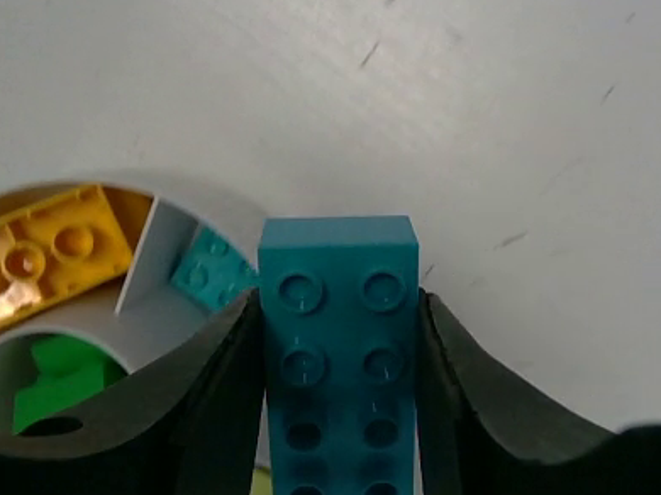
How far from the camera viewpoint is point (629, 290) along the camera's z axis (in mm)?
306

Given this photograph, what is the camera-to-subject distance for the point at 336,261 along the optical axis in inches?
5.23

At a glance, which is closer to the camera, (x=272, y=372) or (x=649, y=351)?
(x=272, y=372)

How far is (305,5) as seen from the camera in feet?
0.97

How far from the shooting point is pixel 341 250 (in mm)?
132

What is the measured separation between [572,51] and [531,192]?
0.07 m

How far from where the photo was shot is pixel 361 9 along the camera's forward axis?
295mm

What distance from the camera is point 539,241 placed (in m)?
0.30

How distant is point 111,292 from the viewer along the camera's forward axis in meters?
0.23

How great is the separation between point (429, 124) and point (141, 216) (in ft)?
0.45

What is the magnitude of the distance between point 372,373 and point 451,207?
17.9cm

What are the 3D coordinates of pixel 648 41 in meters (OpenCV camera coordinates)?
(0.144, -0.093, 0.288)

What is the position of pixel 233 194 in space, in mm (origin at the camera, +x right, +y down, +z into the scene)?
(-45, -25, 311)

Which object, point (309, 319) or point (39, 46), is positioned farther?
point (39, 46)

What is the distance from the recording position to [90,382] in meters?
0.22

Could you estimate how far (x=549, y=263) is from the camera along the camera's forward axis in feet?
1.01

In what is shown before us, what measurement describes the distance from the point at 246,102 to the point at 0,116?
0.12m

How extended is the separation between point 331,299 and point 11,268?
13.4 cm

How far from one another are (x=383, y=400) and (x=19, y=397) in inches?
5.37

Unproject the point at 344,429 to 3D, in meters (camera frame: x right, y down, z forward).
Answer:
(0.003, 0.039, 0.143)

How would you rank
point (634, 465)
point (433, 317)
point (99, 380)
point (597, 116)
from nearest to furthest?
point (634, 465), point (433, 317), point (99, 380), point (597, 116)

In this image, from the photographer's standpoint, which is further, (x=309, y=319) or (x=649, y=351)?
(x=649, y=351)

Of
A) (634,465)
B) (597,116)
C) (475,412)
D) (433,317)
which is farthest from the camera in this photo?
(597,116)
